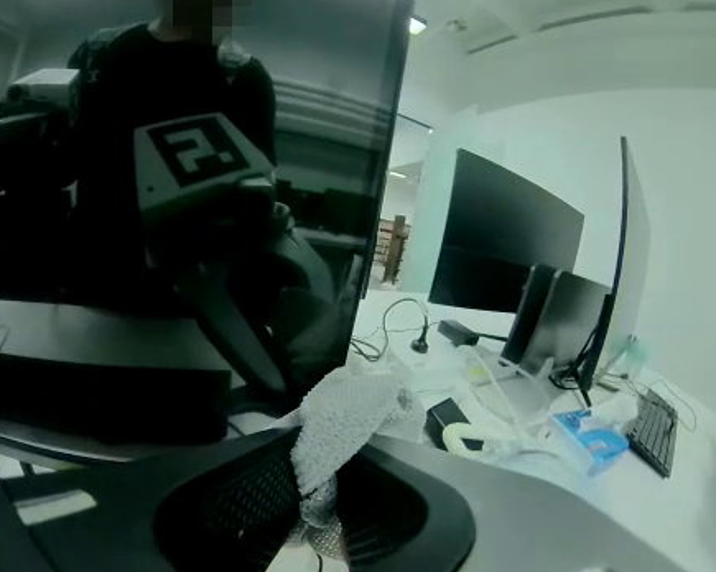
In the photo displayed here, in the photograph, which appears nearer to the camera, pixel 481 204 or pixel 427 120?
pixel 481 204

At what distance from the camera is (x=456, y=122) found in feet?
7.639

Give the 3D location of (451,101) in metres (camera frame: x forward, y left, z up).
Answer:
(2.718, -1.224, 2.323)

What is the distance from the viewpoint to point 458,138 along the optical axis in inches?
91.99

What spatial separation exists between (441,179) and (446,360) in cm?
255.8

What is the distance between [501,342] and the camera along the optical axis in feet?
2.192

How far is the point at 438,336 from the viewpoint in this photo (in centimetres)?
59.7

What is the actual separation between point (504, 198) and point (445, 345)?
1.299ft

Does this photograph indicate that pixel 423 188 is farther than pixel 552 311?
Yes

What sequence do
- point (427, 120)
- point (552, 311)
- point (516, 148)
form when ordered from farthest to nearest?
1. point (427, 120)
2. point (516, 148)
3. point (552, 311)

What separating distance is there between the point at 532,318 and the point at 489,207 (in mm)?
274

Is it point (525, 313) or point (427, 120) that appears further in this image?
point (427, 120)

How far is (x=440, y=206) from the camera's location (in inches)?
102.74

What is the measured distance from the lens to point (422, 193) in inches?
113.13

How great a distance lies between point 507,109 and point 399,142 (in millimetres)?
1224

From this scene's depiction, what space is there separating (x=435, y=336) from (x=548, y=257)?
48.1 centimetres

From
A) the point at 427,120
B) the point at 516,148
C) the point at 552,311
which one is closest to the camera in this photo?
the point at 552,311

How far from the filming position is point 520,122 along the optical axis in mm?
2018

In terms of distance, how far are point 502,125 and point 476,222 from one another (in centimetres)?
254.4

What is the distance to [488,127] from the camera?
2.365 m

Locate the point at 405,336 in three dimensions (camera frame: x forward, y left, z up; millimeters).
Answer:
(597, -118, -121)

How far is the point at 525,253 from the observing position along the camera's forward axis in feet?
2.135

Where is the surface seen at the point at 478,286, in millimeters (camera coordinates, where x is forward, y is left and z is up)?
(624, -311, 1)
